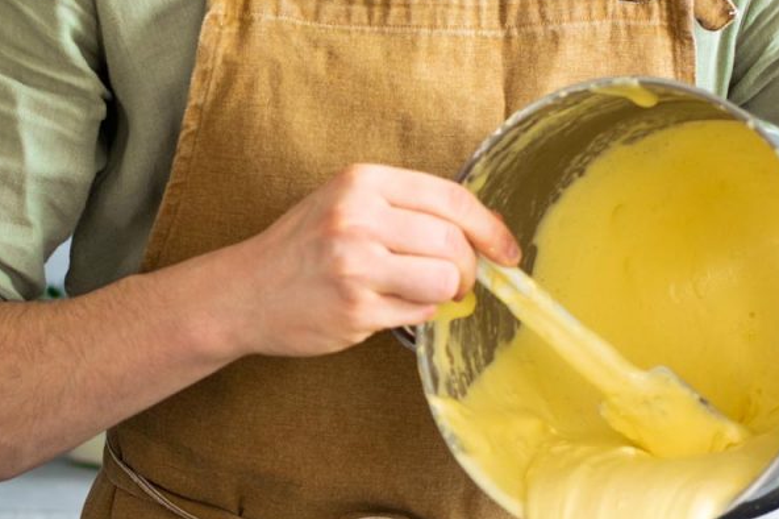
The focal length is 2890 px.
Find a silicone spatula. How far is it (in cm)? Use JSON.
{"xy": [616, 377], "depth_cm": 149.4}
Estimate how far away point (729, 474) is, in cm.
145.4
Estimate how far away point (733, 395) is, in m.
1.54
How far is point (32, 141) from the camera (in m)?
1.65
